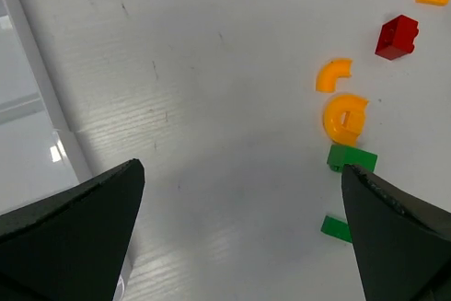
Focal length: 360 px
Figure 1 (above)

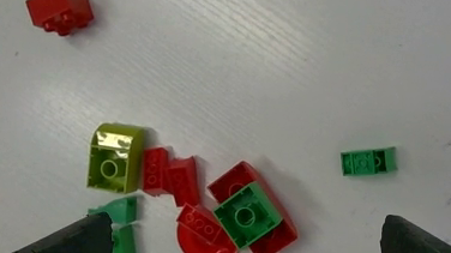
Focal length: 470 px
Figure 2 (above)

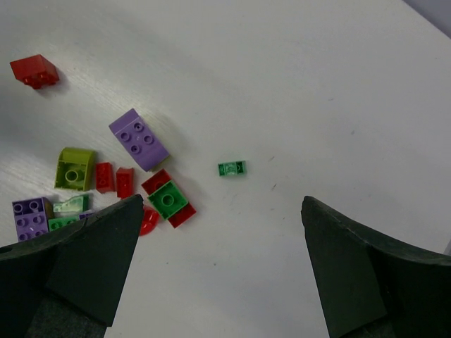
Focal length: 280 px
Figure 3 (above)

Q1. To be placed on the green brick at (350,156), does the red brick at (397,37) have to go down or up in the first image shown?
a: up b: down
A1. b

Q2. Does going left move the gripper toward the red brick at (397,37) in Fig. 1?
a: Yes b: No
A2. b

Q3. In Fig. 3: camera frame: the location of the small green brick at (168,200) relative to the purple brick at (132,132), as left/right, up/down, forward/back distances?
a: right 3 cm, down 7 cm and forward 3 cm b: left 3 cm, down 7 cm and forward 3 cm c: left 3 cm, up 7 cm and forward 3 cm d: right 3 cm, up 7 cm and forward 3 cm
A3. a

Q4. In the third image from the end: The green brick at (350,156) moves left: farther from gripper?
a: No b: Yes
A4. a

